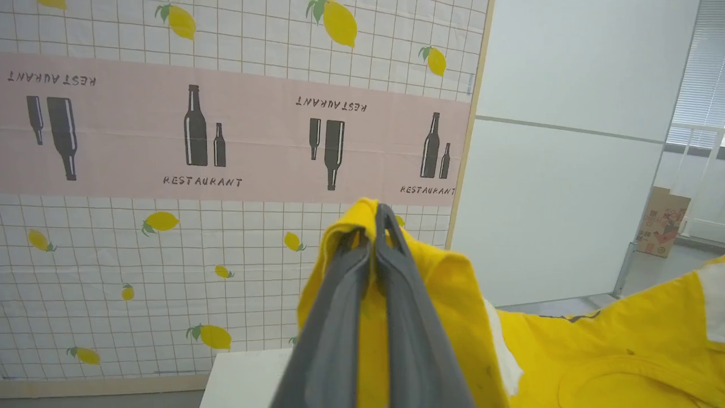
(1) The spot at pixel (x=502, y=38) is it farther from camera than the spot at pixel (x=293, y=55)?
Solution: yep
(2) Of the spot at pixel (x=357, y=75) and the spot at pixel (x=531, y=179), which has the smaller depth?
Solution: the spot at pixel (x=357, y=75)
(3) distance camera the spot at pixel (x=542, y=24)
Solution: 91.8 cm
